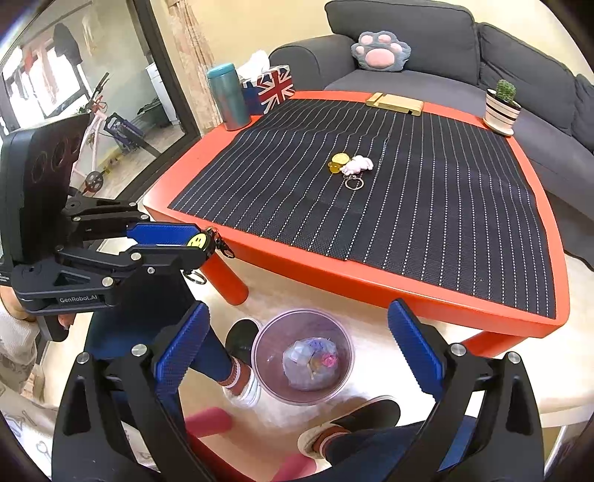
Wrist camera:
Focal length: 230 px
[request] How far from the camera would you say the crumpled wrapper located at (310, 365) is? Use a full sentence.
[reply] Along the camera's viewing axis, the crumpled wrapper located at (310, 365) is 21.5 inches out.
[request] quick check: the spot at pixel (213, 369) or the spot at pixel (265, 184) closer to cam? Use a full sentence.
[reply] Of the spot at pixel (213, 369) and the spot at pixel (265, 184), the camera is closer to the spot at pixel (265, 184).
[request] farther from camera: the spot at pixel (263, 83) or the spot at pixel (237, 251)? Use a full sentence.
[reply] Looking at the spot at pixel (263, 83) and the spot at pixel (237, 251), the one further back is the spot at pixel (263, 83).
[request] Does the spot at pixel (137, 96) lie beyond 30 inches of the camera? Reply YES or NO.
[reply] YES
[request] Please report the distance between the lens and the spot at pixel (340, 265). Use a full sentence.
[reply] From the viewpoint of this photo, the spot at pixel (340, 265) is 8.7 inches away.
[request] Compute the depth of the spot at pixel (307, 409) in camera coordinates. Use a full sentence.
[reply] The depth of the spot at pixel (307, 409) is 19.9 inches.
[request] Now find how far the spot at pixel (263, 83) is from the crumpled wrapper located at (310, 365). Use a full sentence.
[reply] The distance from the crumpled wrapper located at (310, 365) to the spot at pixel (263, 83) is 28.5 inches.
